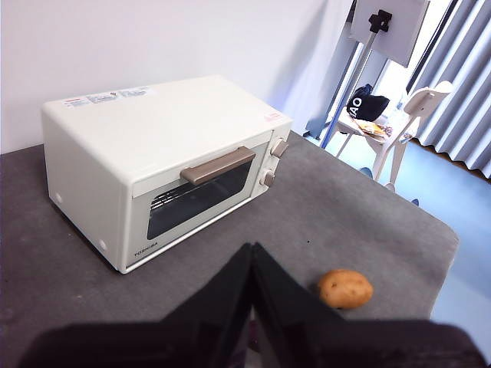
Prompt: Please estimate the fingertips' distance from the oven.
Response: 343 millimeters

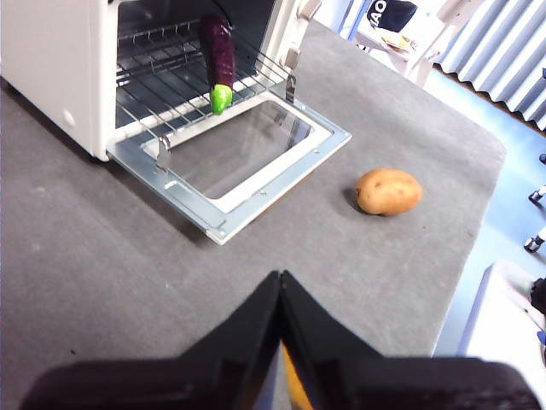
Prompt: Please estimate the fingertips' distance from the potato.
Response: 405 millimeters

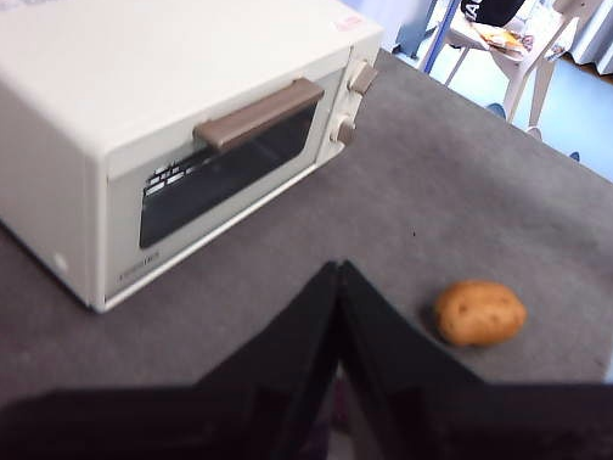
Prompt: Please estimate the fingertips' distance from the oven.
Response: 310 millimeters

